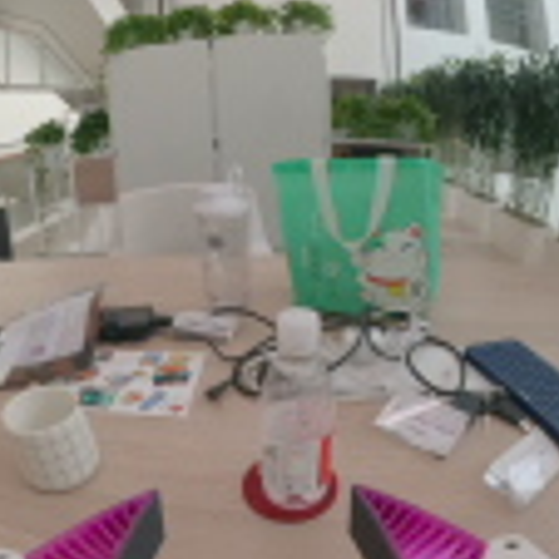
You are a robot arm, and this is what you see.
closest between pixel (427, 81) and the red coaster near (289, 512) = red coaster near (289, 512)
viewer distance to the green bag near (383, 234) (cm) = 64
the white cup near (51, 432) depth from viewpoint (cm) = 32
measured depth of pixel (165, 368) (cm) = 56
